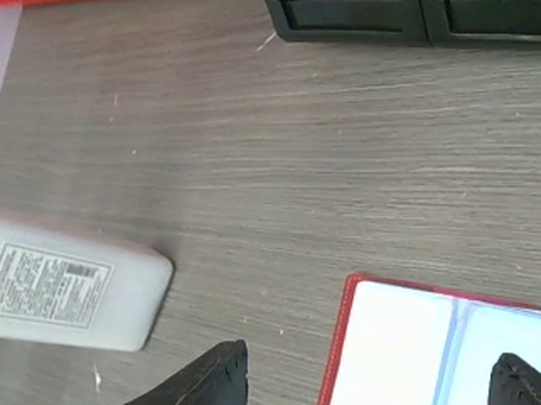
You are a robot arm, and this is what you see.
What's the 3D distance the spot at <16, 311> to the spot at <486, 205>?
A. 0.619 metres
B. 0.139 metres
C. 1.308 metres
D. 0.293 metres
D. 0.293 metres
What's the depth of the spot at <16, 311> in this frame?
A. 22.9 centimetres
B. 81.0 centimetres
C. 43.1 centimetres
C. 43.1 centimetres
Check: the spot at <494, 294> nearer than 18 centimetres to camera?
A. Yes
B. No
B. No
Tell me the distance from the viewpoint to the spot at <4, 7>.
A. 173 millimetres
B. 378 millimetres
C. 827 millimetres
C. 827 millimetres
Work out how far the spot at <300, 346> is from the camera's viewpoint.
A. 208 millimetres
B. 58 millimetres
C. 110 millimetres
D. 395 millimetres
D. 395 millimetres
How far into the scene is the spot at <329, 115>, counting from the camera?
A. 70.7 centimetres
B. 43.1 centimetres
B. 43.1 centimetres
